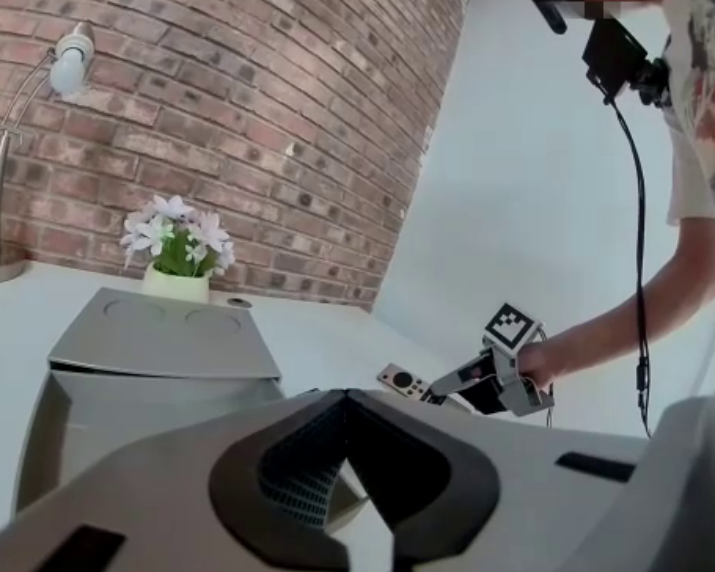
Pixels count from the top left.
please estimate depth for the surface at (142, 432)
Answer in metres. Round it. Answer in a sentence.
Relative to the camera, the surface at (142, 432) sits at a depth of 0.15 metres.

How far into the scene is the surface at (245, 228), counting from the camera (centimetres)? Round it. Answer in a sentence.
Looking through the camera, the surface at (245, 228) is about 54 centimetres away.

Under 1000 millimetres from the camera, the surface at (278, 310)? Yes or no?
Yes.

